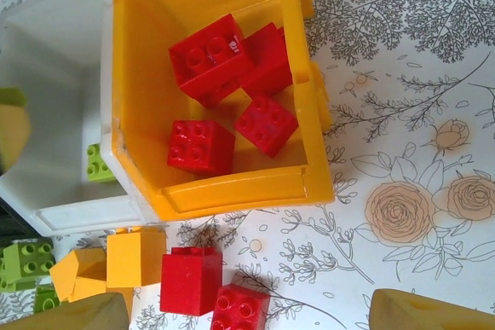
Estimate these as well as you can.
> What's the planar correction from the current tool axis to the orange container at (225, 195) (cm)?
In the tool frame, pointing the fingers straight at the orange container at (225, 195) calls for a shift of 1.2 centimeters to the left and 2.7 centimeters down.
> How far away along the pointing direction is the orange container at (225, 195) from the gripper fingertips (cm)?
Along the gripper's pointing direction, the orange container at (225, 195) lies ahead of the fingertips by 11.7 centimeters.
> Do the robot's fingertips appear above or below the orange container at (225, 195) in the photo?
In the photo, the robot's fingertips are below the orange container at (225, 195).
